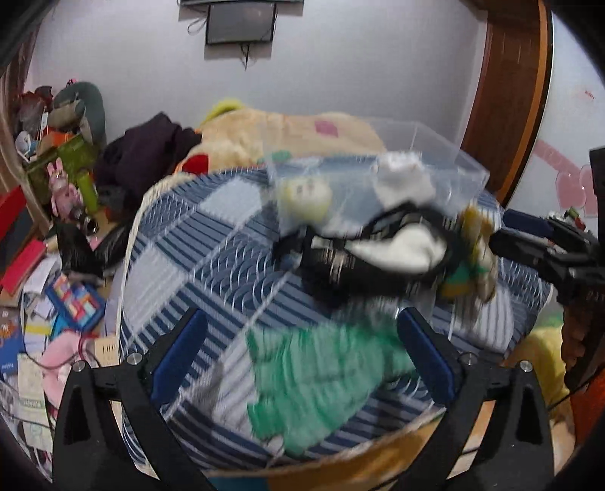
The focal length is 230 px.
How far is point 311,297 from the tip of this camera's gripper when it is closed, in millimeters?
52

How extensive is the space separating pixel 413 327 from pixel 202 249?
0.194 metres

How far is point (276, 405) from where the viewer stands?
109 mm

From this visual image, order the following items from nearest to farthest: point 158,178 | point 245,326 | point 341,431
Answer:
1. point 341,431
2. point 245,326
3. point 158,178

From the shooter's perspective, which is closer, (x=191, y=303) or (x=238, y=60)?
(x=191, y=303)

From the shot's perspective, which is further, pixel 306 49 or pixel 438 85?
pixel 438 85

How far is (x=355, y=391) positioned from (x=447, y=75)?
2349 millimetres

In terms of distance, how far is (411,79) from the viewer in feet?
4.435

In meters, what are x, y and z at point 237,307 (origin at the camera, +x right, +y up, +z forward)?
(-0.051, -0.049, 0.173)

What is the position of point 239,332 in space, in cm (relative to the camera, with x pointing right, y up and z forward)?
(-4.7, -6.5, 15.9)

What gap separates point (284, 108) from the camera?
54.28 inches

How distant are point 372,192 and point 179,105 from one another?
1527 millimetres

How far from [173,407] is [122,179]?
626mm

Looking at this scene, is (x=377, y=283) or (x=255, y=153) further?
(x=255, y=153)

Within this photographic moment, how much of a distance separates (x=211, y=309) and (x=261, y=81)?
4.954 feet

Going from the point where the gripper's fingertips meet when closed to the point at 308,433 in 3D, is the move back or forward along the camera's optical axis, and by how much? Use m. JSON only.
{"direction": "back", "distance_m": 0.032}

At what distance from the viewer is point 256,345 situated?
126mm

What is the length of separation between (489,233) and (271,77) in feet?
5.041

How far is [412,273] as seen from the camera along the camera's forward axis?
0.129 m

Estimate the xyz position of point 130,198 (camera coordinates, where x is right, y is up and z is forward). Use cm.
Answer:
(-51.0, 13.5, 54.1)

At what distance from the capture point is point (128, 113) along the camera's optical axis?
3.340ft

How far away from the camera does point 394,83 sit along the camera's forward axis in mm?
1369

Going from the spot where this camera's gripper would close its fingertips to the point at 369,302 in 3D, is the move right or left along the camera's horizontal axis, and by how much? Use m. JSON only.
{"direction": "right", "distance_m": 0.042}

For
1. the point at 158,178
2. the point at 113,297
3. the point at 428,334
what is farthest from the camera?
the point at 158,178

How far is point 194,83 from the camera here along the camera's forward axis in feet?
3.532

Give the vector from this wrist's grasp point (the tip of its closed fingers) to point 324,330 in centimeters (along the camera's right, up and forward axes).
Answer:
(1.3, -1.8, 0.4)

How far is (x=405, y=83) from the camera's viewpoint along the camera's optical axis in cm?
137.6
